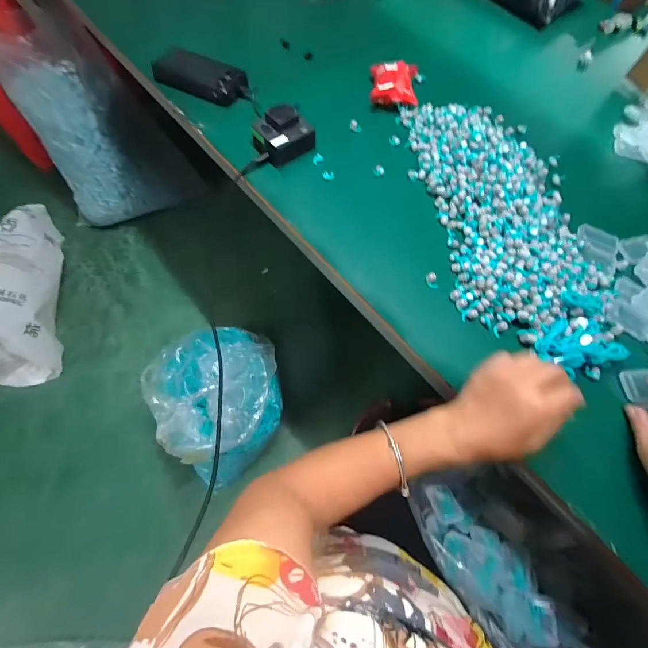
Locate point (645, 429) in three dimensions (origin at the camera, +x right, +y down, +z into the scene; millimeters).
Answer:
(343, 112, 348)

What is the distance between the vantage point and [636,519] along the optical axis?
1.093ft

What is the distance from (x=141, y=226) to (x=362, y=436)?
1.381 metres

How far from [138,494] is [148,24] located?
60.03 inches

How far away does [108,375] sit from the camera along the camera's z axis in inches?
41.79

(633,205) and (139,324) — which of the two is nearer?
(633,205)

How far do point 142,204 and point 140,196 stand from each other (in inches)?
1.18

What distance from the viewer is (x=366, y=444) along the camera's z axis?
12.59 inches

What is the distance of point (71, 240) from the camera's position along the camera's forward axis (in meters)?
1.273

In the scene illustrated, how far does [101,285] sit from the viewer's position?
122.1cm

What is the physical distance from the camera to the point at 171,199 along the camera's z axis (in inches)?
50.91

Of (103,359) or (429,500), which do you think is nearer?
(429,500)

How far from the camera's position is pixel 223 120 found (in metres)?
0.554

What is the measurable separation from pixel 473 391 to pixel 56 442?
1265mm

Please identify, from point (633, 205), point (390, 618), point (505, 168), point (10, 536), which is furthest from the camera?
point (10, 536)

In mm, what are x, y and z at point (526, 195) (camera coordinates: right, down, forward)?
(283, -180, 457)

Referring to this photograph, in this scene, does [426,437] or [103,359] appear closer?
[426,437]

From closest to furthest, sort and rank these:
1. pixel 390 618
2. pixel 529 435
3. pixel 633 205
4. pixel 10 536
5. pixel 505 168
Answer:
1. pixel 390 618
2. pixel 529 435
3. pixel 505 168
4. pixel 633 205
5. pixel 10 536

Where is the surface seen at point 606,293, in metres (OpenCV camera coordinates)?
(0.366, -0.040, 0.423)

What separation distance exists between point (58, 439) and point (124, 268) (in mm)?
612

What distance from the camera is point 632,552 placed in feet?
1.083

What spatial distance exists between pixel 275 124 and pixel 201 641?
0.563 metres

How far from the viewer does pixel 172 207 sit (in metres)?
1.313
